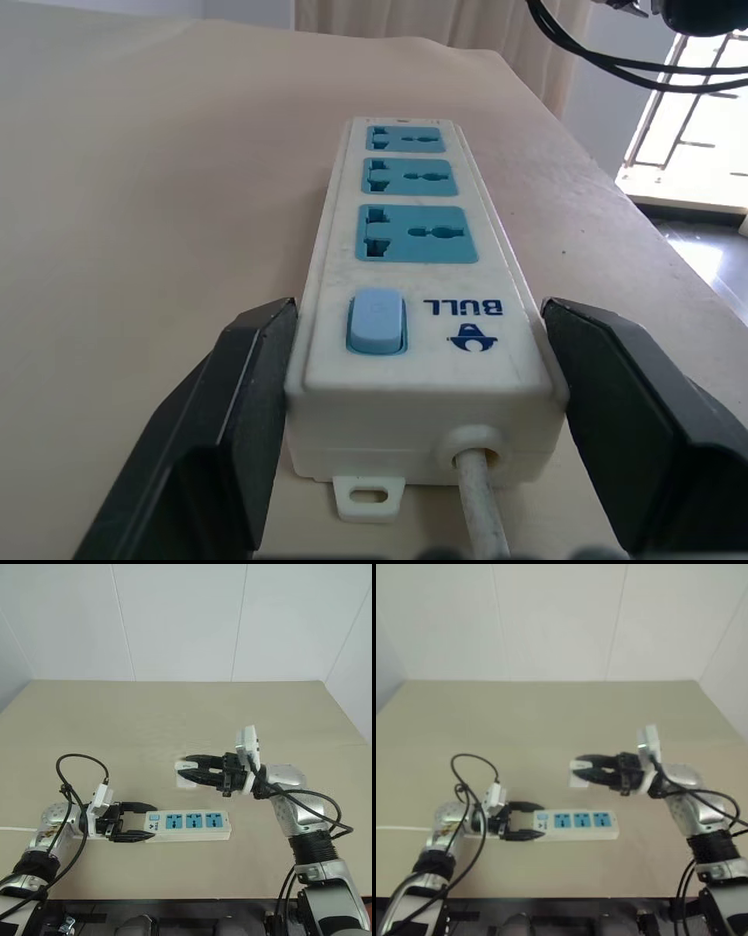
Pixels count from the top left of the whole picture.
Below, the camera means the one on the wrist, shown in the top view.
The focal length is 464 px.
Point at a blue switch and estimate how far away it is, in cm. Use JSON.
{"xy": [375, 322], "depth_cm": 9.4}
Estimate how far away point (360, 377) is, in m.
0.085
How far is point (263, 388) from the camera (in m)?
0.076
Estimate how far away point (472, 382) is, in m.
0.085
